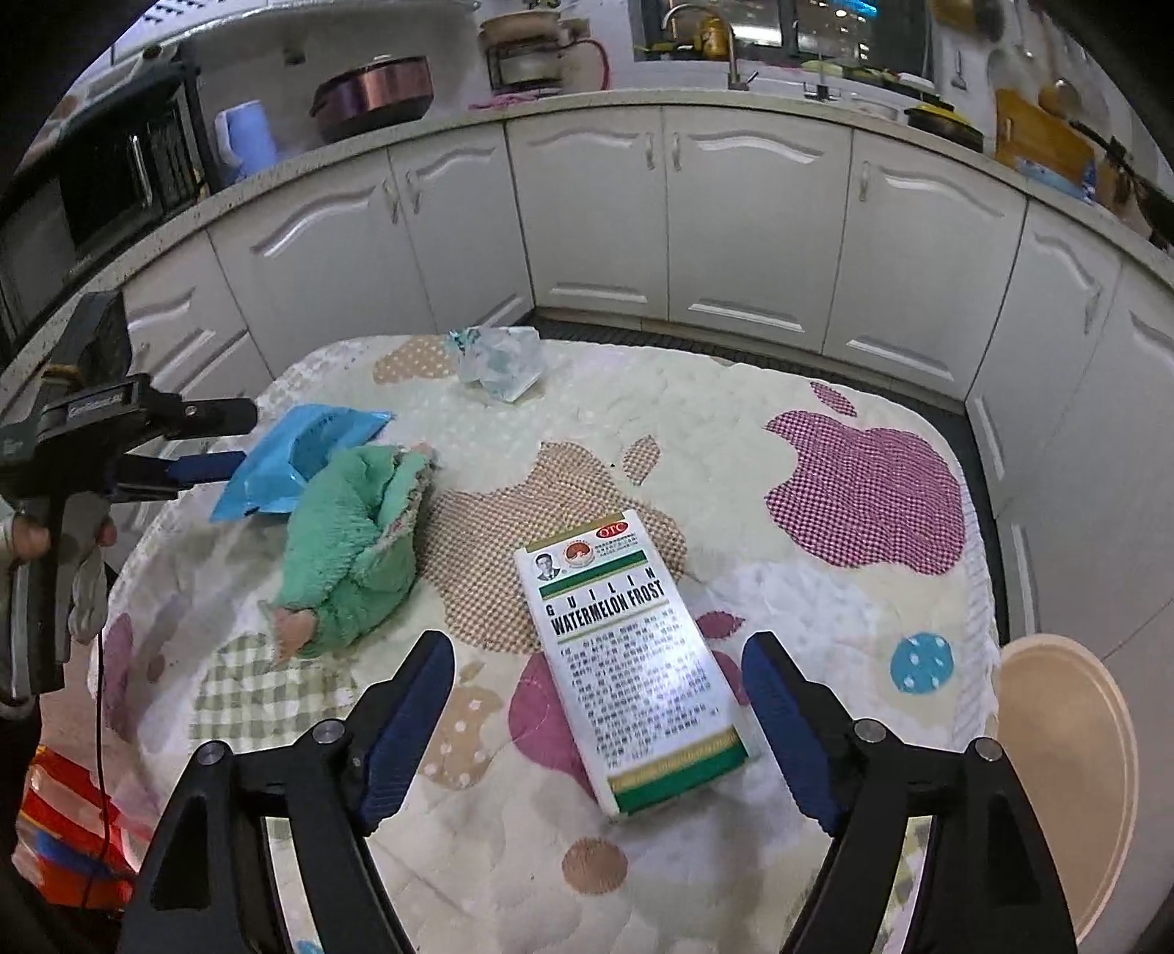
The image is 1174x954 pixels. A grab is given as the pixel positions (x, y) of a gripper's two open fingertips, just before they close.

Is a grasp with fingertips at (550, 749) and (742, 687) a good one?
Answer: Yes

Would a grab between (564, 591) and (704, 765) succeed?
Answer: No

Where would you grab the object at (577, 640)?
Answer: [[531, 701], [713, 630]]

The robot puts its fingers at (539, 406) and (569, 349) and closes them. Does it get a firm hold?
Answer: No

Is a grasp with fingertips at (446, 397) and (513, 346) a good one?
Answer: Yes

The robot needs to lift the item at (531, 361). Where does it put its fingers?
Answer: [[439, 369], [558, 363]]

